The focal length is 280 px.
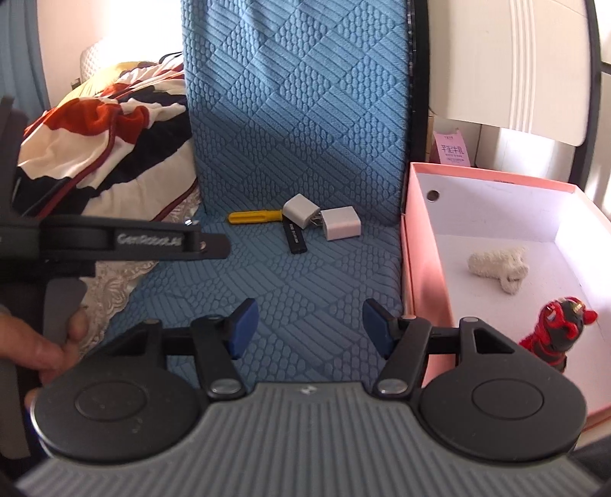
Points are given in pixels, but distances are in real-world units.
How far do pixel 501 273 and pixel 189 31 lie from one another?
578 millimetres

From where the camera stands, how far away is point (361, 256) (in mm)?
385

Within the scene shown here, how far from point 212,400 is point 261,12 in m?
0.432

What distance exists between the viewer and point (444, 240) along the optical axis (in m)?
0.381

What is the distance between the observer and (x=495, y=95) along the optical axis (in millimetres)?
277

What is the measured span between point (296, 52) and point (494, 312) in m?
0.418

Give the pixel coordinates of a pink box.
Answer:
(424, 245)

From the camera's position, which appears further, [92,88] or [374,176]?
[92,88]

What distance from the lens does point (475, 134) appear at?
120.3cm

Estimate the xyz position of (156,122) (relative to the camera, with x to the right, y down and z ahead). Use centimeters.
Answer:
(-27.6, -20.8, 42.4)

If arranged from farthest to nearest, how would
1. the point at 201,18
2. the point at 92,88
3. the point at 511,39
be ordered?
1. the point at 92,88
2. the point at 201,18
3. the point at 511,39

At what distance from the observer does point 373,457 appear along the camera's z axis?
3.8 centimetres

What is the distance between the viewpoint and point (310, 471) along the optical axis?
0.114ft

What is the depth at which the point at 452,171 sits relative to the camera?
33.2cm

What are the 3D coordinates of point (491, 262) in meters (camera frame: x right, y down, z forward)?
(0.236, 0.031, 0.315)

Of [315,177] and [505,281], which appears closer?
[505,281]

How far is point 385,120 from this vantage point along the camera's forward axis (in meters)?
0.334

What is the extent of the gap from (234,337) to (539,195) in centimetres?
42.4
